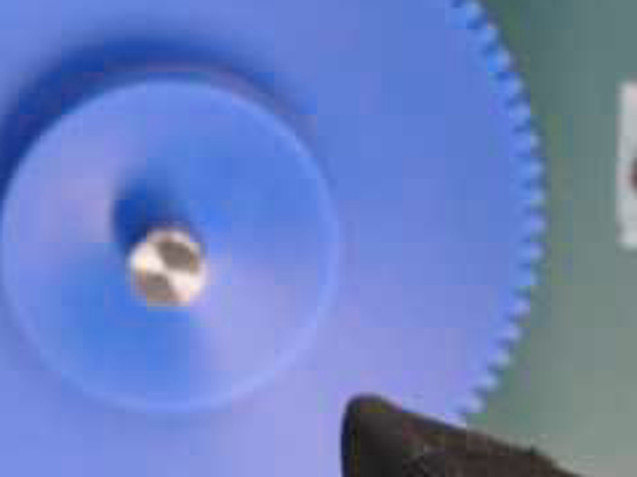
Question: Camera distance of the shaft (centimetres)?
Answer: ~26.7 cm.

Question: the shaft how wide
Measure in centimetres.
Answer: ~1.3 cm.

